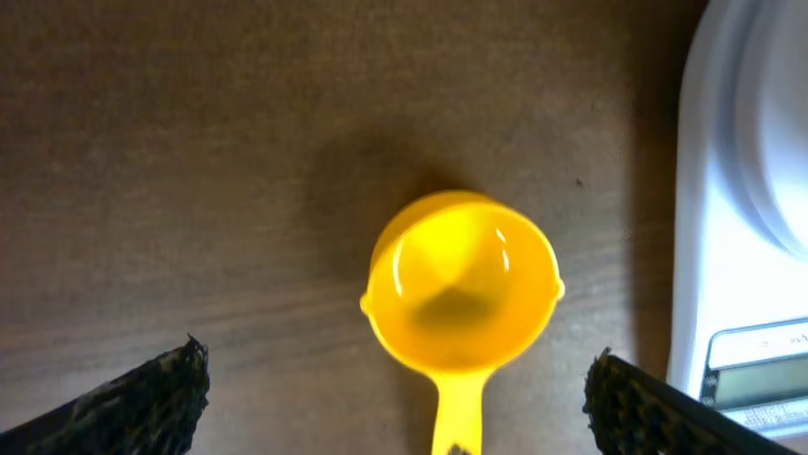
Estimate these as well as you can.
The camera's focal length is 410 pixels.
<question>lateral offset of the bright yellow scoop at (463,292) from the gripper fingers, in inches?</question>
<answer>1.0 to the right</answer>
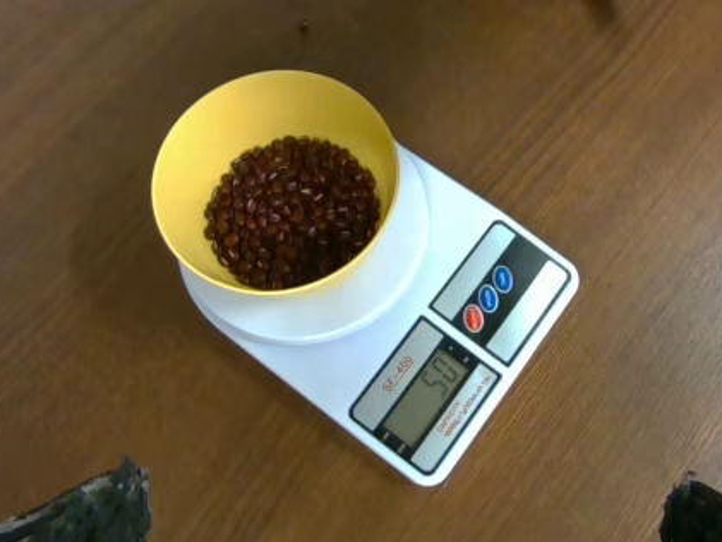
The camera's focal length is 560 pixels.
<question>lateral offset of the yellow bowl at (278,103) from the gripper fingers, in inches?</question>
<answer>2.9 to the left</answer>
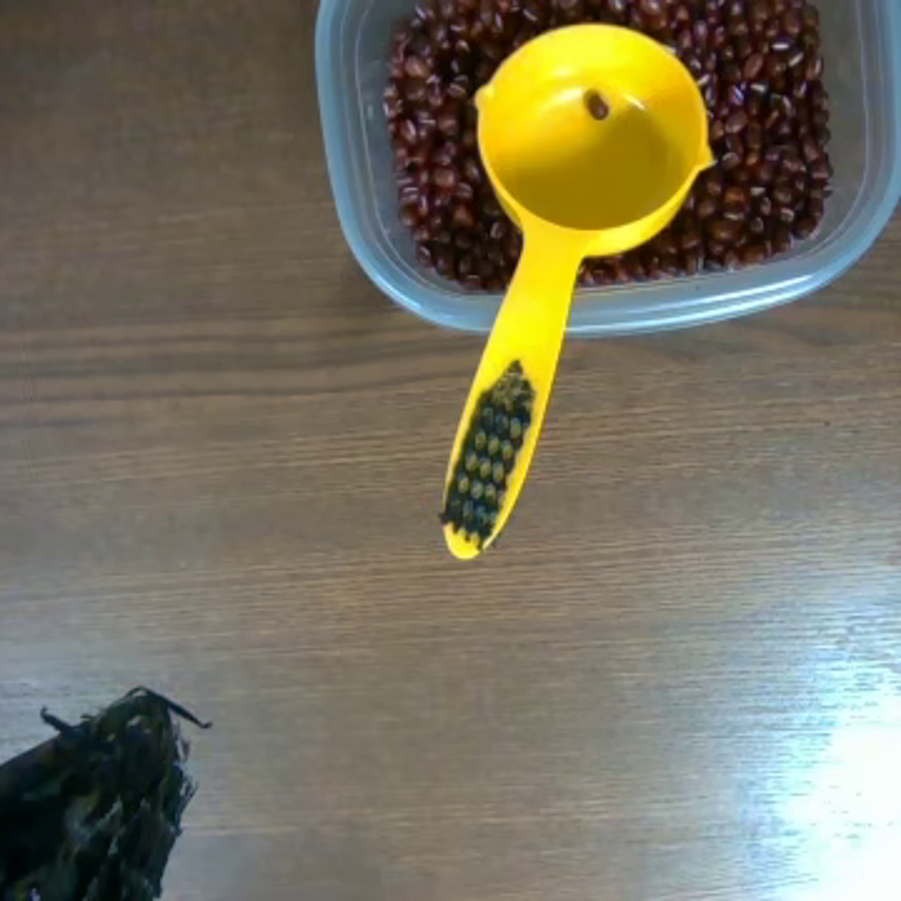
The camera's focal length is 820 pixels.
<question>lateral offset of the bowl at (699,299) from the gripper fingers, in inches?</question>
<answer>1.4 to the right</answer>
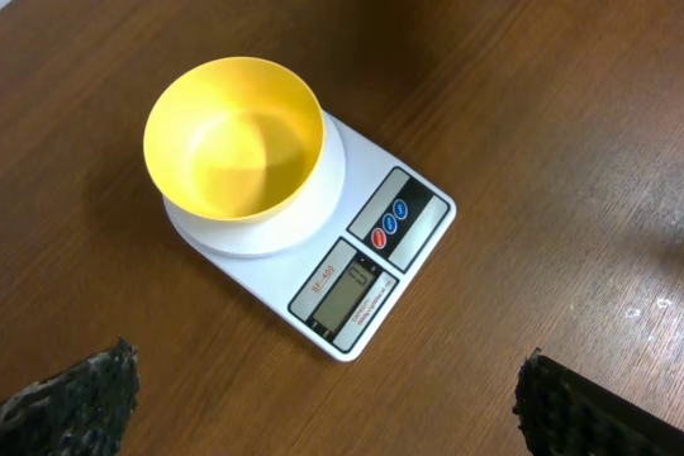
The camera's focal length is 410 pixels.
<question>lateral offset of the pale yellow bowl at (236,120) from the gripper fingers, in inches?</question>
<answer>3.0 to the left</answer>
